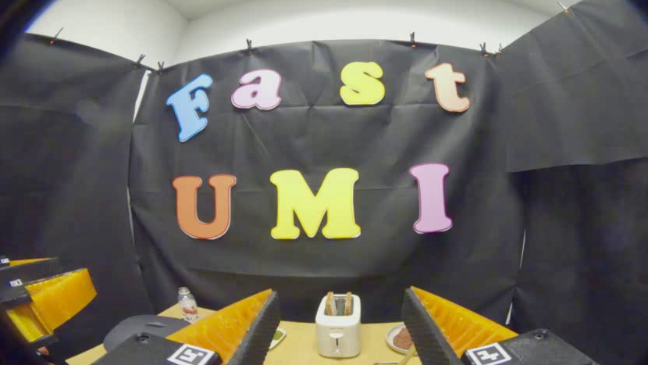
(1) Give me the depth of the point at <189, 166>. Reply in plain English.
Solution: The point at <189, 166> has a depth from the camera of 39.3 inches.
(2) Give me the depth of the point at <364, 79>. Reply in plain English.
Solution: The point at <364, 79> has a depth from the camera of 43.1 inches.
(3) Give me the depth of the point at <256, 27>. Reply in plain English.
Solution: The point at <256, 27> has a depth from the camera of 47.4 inches.
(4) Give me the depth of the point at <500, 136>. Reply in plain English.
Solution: The point at <500, 136> has a depth from the camera of 38.3 inches.
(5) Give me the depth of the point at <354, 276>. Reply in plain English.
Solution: The point at <354, 276> has a depth from the camera of 37.2 inches.
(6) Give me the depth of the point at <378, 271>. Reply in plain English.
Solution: The point at <378, 271> has a depth from the camera of 37.1 inches.
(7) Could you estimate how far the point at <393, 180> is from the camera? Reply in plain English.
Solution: The point at <393, 180> is at a depth of 39.9 inches.
